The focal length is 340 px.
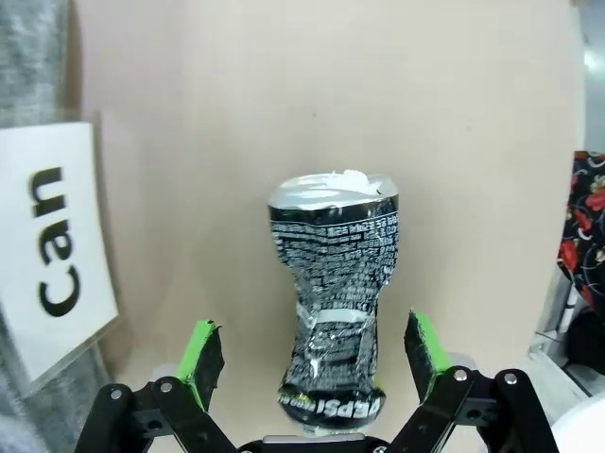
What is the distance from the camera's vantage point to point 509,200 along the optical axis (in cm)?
18.5

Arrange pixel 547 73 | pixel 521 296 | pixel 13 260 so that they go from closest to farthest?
1. pixel 13 260
2. pixel 547 73
3. pixel 521 296

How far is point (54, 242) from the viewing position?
12.9cm

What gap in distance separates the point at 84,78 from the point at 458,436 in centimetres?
37.7

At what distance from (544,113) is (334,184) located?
160 mm

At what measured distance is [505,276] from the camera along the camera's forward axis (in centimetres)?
19.9

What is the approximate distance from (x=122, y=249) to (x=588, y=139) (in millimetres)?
1552

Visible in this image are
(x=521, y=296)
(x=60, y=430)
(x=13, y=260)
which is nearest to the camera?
(x=13, y=260)

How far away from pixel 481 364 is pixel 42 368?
0.276 metres

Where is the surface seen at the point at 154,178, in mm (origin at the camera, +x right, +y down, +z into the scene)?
(-77, -29, 164)

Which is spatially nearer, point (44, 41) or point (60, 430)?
point (44, 41)

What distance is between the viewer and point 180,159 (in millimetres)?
163

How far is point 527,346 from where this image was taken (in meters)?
0.220

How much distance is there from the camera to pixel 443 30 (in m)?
0.155

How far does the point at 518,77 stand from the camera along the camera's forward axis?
16.4 cm

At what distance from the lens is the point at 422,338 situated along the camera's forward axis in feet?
0.388

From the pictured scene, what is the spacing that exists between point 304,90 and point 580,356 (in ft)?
6.303

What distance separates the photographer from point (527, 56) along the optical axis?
0.161 metres

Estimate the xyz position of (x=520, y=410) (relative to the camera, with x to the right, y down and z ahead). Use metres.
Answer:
(0.059, 0.048, 0.071)

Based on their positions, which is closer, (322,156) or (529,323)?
(322,156)

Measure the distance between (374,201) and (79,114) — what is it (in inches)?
6.20

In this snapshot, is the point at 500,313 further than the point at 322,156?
Yes

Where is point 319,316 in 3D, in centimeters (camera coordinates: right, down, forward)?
(0.7, 3.6, 14.8)
